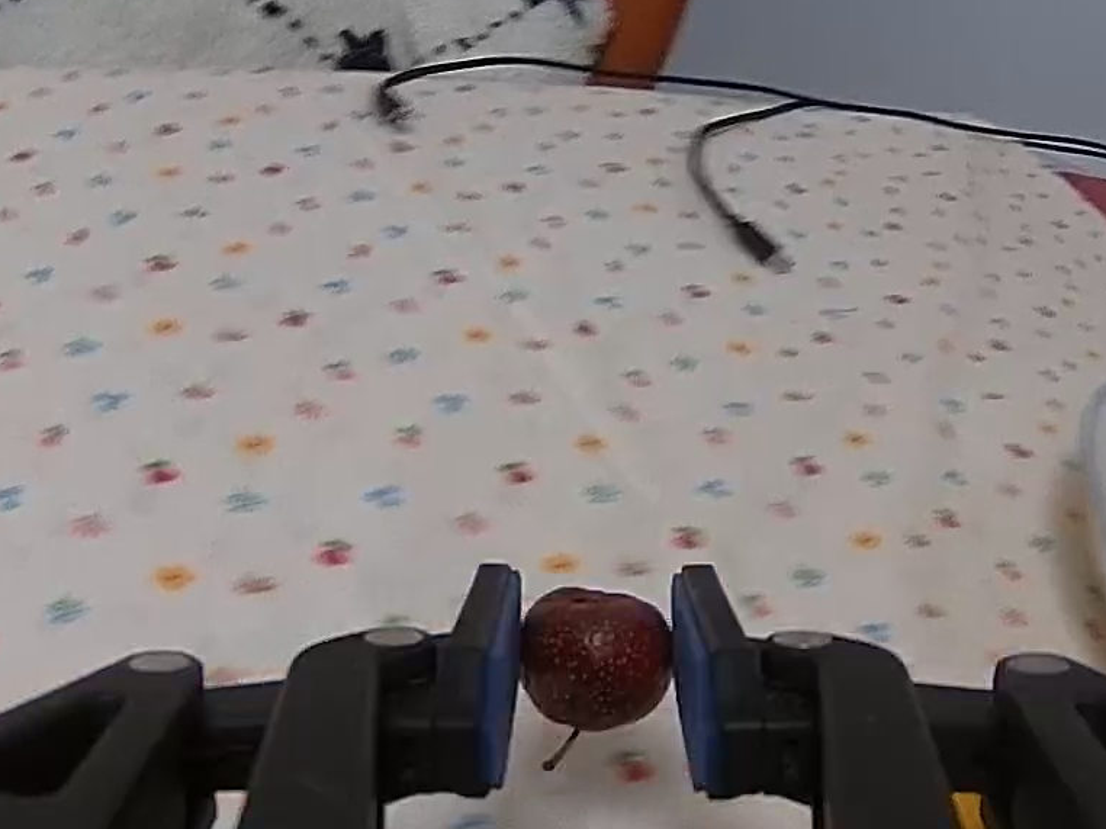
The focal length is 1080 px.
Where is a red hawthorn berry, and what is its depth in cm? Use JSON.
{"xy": [595, 655], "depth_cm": 13.9}
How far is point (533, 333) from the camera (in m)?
0.324
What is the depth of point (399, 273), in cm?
33.0
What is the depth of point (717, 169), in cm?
46.6
